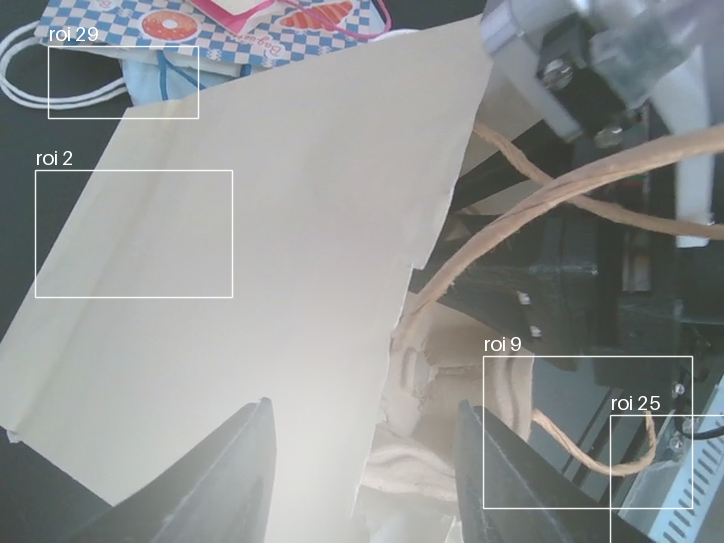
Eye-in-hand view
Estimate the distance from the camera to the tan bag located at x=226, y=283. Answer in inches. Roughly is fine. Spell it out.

eight inches

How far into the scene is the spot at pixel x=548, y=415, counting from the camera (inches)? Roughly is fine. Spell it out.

fifteen inches

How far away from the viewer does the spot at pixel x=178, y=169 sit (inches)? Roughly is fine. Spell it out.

ten inches

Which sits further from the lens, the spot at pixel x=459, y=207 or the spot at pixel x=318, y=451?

the spot at pixel x=459, y=207

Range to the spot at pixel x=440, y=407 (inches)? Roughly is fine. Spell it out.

seven inches

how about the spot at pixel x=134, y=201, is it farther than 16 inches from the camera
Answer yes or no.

no

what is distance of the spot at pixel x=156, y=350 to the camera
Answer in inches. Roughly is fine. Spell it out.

eight inches

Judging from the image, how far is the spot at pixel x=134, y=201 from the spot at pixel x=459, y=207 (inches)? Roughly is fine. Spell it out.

eight inches

